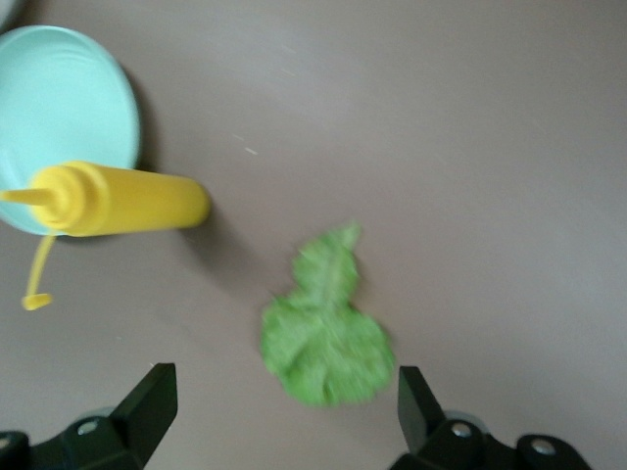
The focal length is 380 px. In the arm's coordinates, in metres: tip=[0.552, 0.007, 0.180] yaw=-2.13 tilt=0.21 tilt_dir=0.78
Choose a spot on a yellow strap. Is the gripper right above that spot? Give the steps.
Yellow strap: pixel (33, 301)
Spot straight below the gripper: (341, 292)
Offset right in the picture ~ -0.190 m
Offset up in the picture ~ 0.014 m, after correcting for the viewing angle (in raw pixels, the point is below the landing spot)
Picture right, in the arm's axes = (cos(yaw), sin(yaw)) = (cos(-2.13), sin(-2.13)) = (-0.531, -0.848)
Picture up, in the arm's axes = (-sin(yaw), cos(yaw)) = (0.848, -0.531)
Move = offset right * picture right + offset up * picture up = -0.190 * (-0.531, -0.848) + 0.014 * (0.848, -0.531) = (0.113, 0.154) m
Target = tip + move = (0.552, 0.007) + (0.113, 0.154) = (0.665, 0.161) m
Distance to move = sqrt(0.113**2 + 0.154**2) = 0.191 m
Lined up (within 0.02 m)? 0.191 >= 0.02, so no
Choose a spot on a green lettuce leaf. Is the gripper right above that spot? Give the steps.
Green lettuce leaf: pixel (329, 354)
Spot straight below the gripper: (341, 292)
Offset right in the picture ~ -0.012 m
Offset up in the picture ~ -0.058 m
Picture right, in the arm's axes = (cos(yaw), sin(yaw)) = (cos(-2.13), sin(-2.13)) = (-0.531, -0.848)
Picture up, in the arm's axes = (-sin(yaw), cos(yaw)) = (0.848, -0.531)
Move = offset right * picture right + offset up * picture up = -0.012 * (-0.531, -0.848) + (-0.058) * (0.848, -0.531) = (-0.043, 0.041) m
Target = tip + move = (0.552, 0.007) + (-0.043, 0.041) = (0.509, 0.048) m
Distance to move = sqrt((-0.043)**2 + 0.041**2) = 0.059 m
Lined up (within 0.02 m)? 0.059 >= 0.02, so no
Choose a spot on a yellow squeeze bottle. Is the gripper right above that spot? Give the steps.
Yellow squeeze bottle: pixel (76, 198)
Spot straight below the gripper: (341, 292)
Offset right in the picture ~ -0.137 m
Offset up in the picture ~ 0.081 m
Picture right, in the arm's axes = (cos(yaw), sin(yaw)) = (cos(-2.13), sin(-2.13)) = (-0.531, -0.848)
Picture up, in the arm's axes = (-sin(yaw), cos(yaw)) = (0.848, -0.531)
Move = offset right * picture right + offset up * picture up = -0.137 * (-0.531, -0.848) + 0.081 * (0.848, -0.531) = (0.141, 0.073) m
Target = tip + move = (0.552, 0.007) + (0.141, 0.073) = (0.693, 0.080) m
Distance to move = sqrt(0.141**2 + 0.073**2) = 0.159 m
Lined up (within 0.02 m)? 0.159 >= 0.02, so no
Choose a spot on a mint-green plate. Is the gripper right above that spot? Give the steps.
Mint-green plate: pixel (69, 107)
Spot straight below the gripper: (341, 292)
Offset right in the picture ~ -0.276 m
Offset up in the picture ~ 0.180 m
Picture right, in the arm's axes = (cos(yaw), sin(yaw)) = (cos(-2.13), sin(-2.13)) = (-0.531, -0.848)
Picture up, in the arm's axes = (-sin(yaw), cos(yaw)) = (0.848, -0.531)
Move = offset right * picture right + offset up * picture up = -0.276 * (-0.531, -0.848) + 0.180 * (0.848, -0.531) = (0.299, 0.138) m
Target = tip + move = (0.552, 0.007) + (0.299, 0.138) = (0.851, 0.145) m
Distance to move = sqrt(0.299**2 + 0.138**2) = 0.329 m
Lined up (within 0.02 m)? 0.329 >= 0.02, so no
